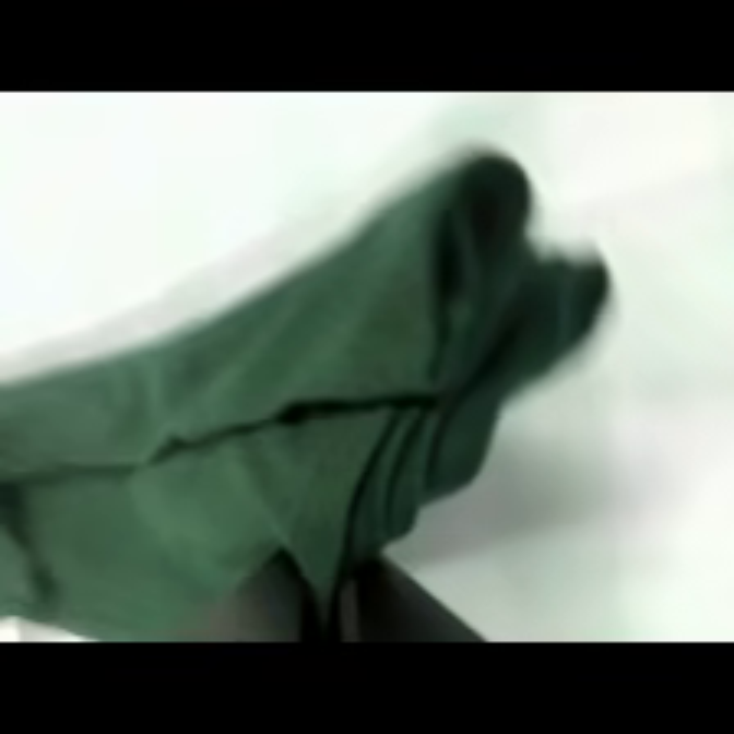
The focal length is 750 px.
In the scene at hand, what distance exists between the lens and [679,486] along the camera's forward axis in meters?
0.189

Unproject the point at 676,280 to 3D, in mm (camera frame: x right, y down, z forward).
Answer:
(84, -30, 177)

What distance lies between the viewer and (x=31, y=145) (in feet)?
1.257

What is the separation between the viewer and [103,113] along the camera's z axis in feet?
1.077

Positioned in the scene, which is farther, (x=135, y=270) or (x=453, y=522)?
(x=135, y=270)

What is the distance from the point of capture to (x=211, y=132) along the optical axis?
0.279 m

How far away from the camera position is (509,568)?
0.230 meters

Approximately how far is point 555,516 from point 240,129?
16.9 centimetres

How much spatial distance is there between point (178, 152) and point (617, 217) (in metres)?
0.178

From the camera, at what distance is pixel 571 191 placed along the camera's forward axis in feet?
0.622

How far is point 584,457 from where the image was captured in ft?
0.672

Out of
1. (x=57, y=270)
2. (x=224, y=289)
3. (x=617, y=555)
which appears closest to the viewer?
(x=617, y=555)

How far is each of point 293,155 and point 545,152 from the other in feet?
0.301

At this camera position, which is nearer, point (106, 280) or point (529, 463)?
point (529, 463)

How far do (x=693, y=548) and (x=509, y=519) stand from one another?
0.051 m

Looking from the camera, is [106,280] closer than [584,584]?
No

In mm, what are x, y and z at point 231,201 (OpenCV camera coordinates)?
(-33, -78, 281)

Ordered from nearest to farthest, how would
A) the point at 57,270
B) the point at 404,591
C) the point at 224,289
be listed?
the point at 404,591 → the point at 224,289 → the point at 57,270

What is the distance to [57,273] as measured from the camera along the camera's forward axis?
394mm

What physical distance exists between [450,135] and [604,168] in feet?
0.151

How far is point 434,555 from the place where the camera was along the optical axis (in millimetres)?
248

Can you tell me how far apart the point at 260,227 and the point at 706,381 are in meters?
0.159

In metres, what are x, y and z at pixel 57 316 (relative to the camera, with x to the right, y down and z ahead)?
(-0.140, -0.050, 0.404)
